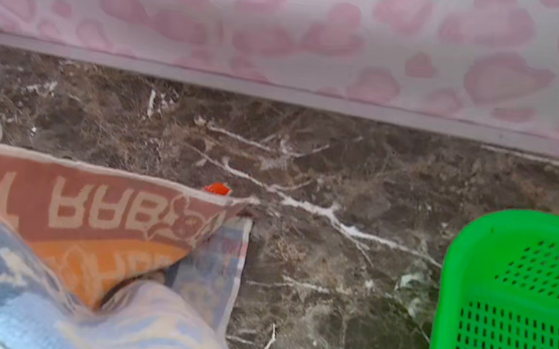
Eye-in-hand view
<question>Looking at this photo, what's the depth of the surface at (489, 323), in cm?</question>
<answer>The surface at (489, 323) sits 48.4 cm from the camera.</answer>
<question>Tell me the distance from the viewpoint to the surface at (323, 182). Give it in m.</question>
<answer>The surface at (323, 182) has a depth from the camera of 0.536 m.</answer>
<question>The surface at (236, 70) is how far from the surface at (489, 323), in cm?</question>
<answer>As the crow flies, the surface at (489, 323) to the surface at (236, 70) is 38.1 cm.</answer>
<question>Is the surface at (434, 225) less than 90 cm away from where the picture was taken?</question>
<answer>yep</answer>
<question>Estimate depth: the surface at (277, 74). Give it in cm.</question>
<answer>The camera sees the surface at (277, 74) at a depth of 59.4 cm.</answer>
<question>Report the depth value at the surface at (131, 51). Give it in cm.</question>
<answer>The range from the camera to the surface at (131, 51) is 60.6 cm.</answer>
